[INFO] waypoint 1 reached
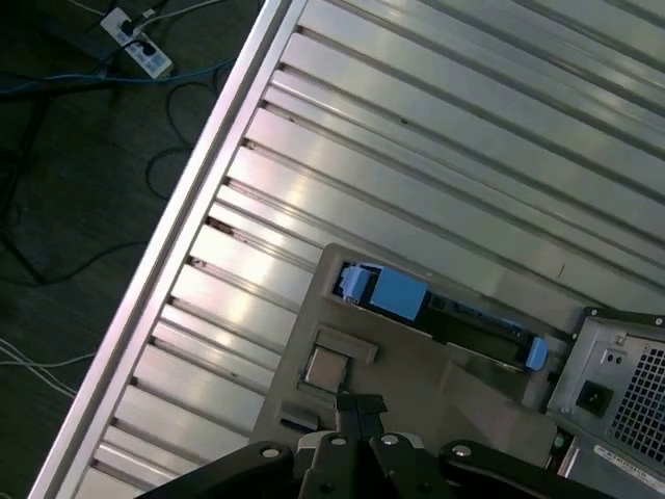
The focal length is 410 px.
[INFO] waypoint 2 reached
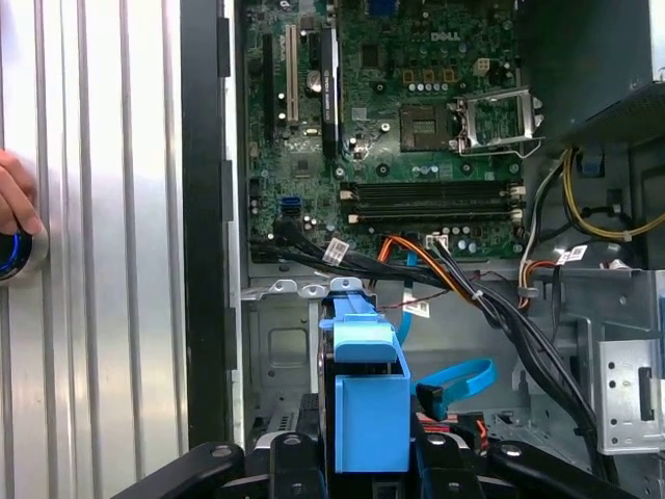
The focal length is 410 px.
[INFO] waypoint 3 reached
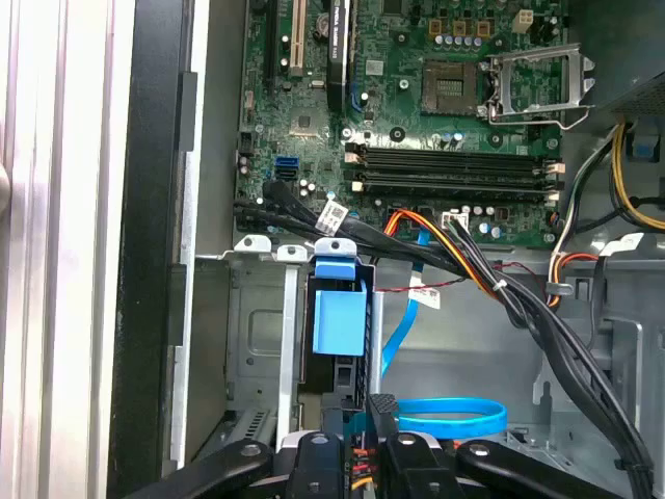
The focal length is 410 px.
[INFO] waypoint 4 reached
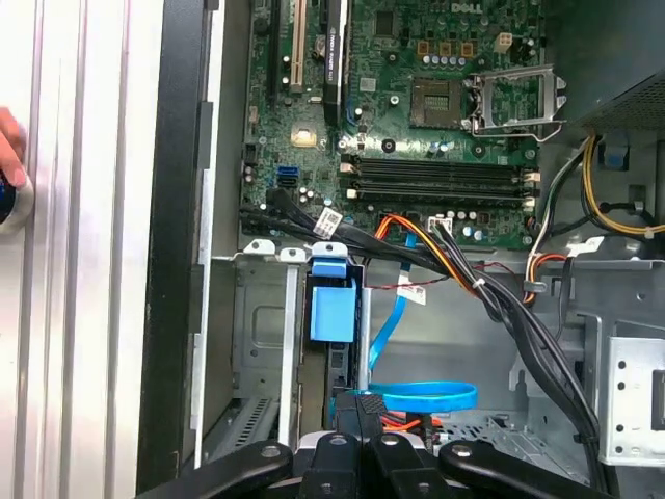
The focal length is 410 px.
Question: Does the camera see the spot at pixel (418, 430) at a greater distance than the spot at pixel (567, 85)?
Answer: No.

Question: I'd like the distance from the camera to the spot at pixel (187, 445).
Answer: About 18.9 cm.

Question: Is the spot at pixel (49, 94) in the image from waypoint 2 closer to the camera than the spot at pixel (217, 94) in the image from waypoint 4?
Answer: No.

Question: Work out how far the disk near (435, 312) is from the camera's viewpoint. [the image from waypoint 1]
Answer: About 22.4 cm.

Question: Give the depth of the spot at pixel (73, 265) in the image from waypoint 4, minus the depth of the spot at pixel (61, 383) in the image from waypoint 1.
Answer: -81.1 cm.

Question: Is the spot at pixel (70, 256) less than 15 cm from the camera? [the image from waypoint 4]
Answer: No.

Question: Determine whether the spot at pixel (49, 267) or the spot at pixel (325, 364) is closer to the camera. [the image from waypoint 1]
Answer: The spot at pixel (325, 364).

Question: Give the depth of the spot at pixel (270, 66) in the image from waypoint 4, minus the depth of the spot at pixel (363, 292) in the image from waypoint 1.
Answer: 12.3 cm.

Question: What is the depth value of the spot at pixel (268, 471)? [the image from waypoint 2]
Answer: About 10.4 cm.

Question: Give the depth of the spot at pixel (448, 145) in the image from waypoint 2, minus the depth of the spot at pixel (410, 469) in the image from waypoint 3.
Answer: 26.9 cm.

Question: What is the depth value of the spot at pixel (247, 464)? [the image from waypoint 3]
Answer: About 10.0 cm.

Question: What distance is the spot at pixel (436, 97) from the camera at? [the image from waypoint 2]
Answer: About 36.9 cm.

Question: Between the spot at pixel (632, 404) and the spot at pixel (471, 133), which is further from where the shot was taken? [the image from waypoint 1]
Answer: The spot at pixel (471, 133).

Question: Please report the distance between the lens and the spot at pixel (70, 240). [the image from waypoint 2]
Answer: About 38.1 cm.

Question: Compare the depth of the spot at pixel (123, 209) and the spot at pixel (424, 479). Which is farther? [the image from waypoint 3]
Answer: The spot at pixel (123, 209).

